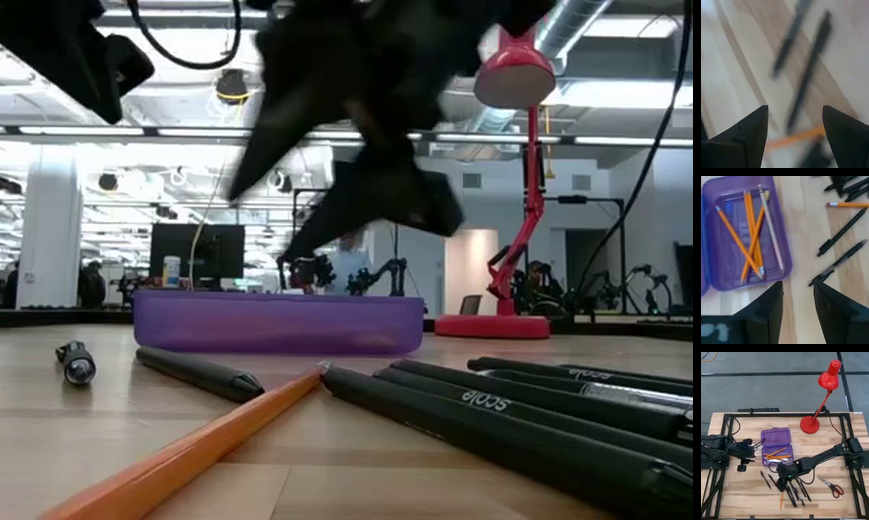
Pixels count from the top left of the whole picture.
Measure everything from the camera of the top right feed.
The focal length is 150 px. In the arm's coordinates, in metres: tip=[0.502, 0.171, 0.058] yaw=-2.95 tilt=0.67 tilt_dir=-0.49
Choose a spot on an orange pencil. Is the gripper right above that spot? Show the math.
Orange pencil: pixel (794, 136)
Going straight down, the gripper lands at: (822, 104)
Offset right in the picture ≈ -0.033 m
Offset up in the picture ≈ -0.039 m
Picture right, in the arm's axes = (cos(yaw), sin(yaw)) = (cos(-2.95), sin(-2.95)) = (-0.982, -0.190)
Picture up, in the arm's axes = (-sin(yaw), cos(yaw)) = (0.190, -0.982)
Move = offset right · picture right + offset up · picture up = -0.033 · (-0.982, -0.190) + (-0.039) · (0.190, -0.982) = (0.025, 0.045) m
New position = tip + move = (0.502, 0.171) + (0.025, 0.045) = (0.527, 0.216) m
Length of the move = √(0.025² + 0.045²) = 0.051 m
Lined up (within 0.02 m)? 0.051 ≥ 0.02, so no
